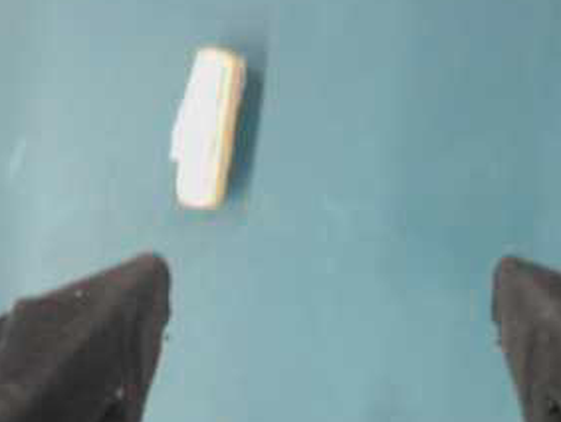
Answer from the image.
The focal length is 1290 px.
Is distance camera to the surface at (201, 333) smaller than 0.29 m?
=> Yes
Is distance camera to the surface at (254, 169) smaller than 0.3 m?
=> Yes
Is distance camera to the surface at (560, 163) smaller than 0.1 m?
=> No
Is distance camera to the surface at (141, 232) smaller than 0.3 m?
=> Yes
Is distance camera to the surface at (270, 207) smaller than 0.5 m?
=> Yes
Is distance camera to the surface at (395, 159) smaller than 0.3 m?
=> Yes
